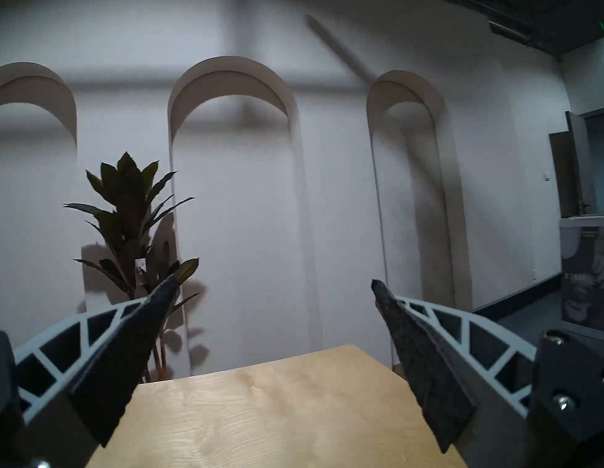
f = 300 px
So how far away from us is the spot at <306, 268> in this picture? From where the picture was taken, the spot at <306, 268> is about 1.97 m away.
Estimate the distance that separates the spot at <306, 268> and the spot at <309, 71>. distance from the spot at <306, 268> to the spot at <309, 71> is roughly 1.29 m
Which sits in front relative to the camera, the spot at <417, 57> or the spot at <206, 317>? In the depth comparison of the spot at <417, 57> and the spot at <206, 317>, the closer one is the spot at <206, 317>.
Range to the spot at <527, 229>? In this image, the depth of the spot at <527, 229> is roughly 2.56 m.
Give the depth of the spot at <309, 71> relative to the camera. The camera is separated from the spot at <309, 71> by 1.85 m.
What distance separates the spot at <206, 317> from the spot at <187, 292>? The real-world distance between the spot at <206, 317> and the spot at <187, 292> is approximately 0.20 m.
